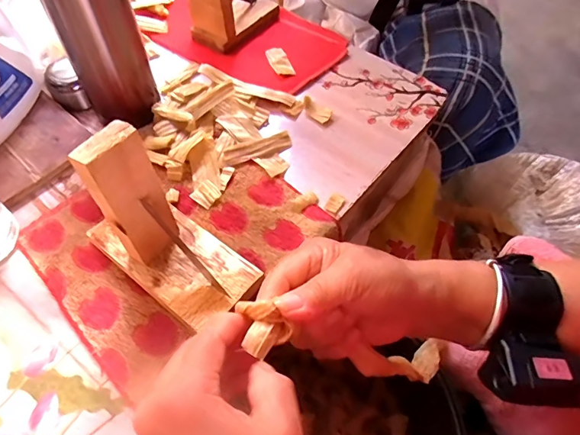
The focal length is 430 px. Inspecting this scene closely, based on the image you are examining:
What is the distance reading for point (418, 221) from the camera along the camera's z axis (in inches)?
23.76

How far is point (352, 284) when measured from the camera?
0.869 ft

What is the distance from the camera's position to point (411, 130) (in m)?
0.473

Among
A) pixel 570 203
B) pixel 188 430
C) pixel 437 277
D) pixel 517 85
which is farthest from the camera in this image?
pixel 517 85

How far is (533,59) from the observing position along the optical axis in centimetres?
118.7

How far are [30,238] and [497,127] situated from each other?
1.972 ft

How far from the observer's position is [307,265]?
0.948ft

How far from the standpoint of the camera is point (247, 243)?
0.389 m

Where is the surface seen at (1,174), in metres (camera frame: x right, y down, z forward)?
(-0.289, -0.043, 0.418)

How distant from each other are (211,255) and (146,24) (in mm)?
368

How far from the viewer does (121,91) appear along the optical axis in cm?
43.8

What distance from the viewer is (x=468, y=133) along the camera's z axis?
602 millimetres

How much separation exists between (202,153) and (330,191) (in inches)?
5.29

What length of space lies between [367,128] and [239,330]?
0.971ft

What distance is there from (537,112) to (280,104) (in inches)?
34.15

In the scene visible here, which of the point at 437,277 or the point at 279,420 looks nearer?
the point at 279,420

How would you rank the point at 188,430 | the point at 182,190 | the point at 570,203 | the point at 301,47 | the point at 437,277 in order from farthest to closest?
the point at 570,203
the point at 301,47
the point at 182,190
the point at 437,277
the point at 188,430

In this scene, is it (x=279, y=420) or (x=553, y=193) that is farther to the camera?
(x=553, y=193)

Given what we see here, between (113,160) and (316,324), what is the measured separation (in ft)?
0.558

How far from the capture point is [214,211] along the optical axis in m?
0.407

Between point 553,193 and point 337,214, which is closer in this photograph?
point 337,214

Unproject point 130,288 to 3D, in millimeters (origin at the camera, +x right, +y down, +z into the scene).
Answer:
(-137, 61, 362)

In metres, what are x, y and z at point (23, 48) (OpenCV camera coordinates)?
(-0.285, -0.181, 0.446)
